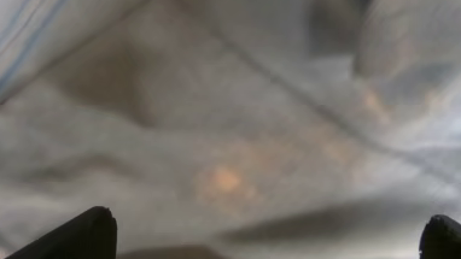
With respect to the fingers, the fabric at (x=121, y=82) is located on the left.
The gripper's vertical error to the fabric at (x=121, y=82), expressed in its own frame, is 2 centimeters up.
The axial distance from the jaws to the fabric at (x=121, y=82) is 4 centimeters.
